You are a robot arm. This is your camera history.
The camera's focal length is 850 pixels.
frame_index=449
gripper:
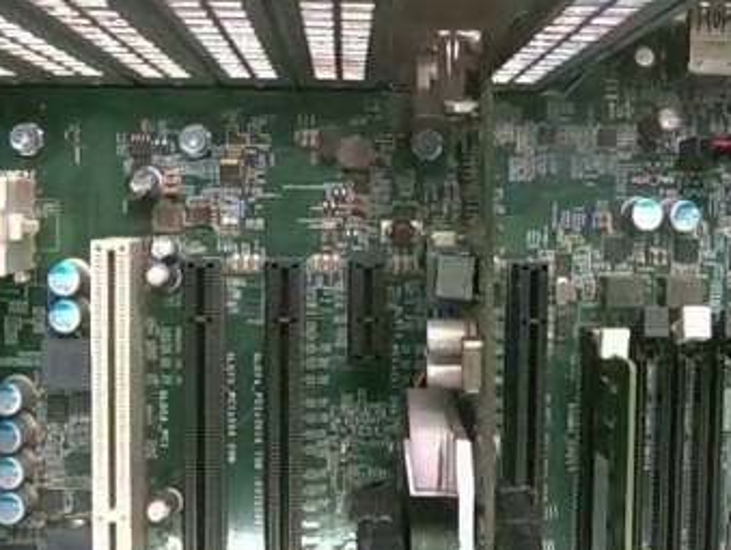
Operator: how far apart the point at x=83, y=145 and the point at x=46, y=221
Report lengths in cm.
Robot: 2.1cm.
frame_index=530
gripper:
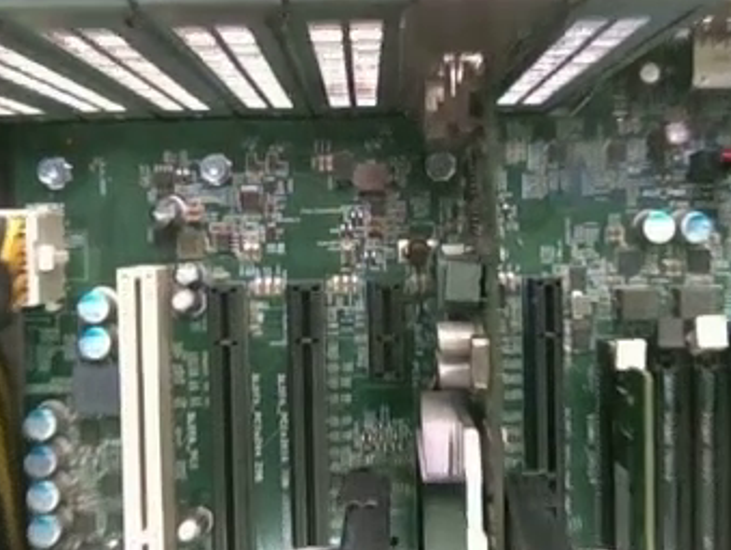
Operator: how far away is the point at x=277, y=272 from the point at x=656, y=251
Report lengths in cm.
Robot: 10.0cm.
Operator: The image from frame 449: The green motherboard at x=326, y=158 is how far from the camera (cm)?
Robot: 21.5cm.
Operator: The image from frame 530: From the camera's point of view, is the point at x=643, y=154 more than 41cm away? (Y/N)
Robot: N.
